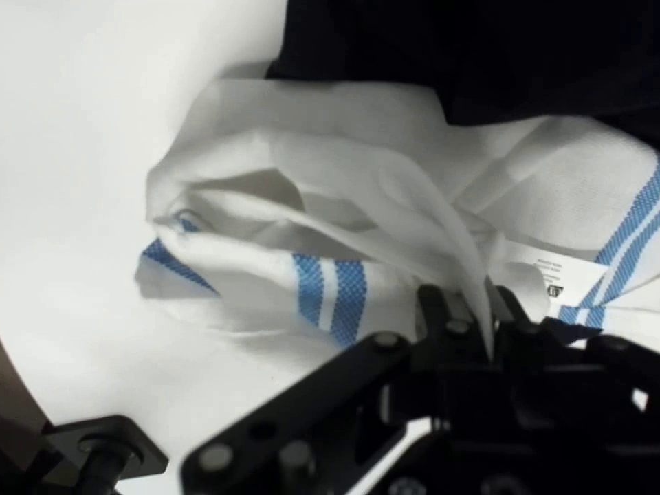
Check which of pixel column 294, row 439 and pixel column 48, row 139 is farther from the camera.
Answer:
Pixel column 48, row 139
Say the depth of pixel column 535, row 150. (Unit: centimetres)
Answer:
22.2 cm
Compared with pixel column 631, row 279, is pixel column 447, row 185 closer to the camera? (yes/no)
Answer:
Yes
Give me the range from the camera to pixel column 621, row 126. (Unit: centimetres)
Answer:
21.6 cm
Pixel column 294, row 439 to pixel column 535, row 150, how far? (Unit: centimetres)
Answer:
18.2 cm
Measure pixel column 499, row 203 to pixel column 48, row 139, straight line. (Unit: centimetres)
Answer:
25.5 cm
